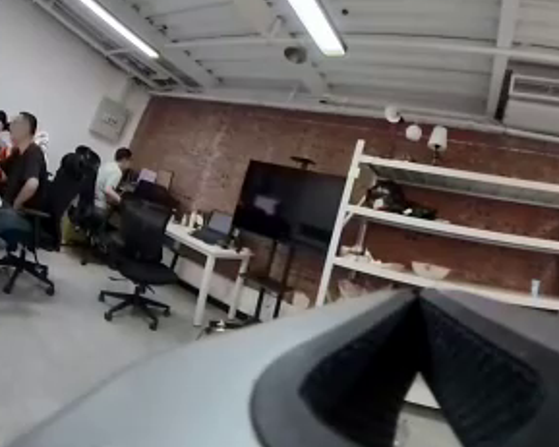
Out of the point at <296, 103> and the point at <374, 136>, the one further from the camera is the point at <296, 103>.
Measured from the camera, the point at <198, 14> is 2.81 metres away.
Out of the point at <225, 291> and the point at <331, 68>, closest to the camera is the point at <331, 68>.
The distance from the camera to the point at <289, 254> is 2.88 metres.
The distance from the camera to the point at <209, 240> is 3.25 metres.
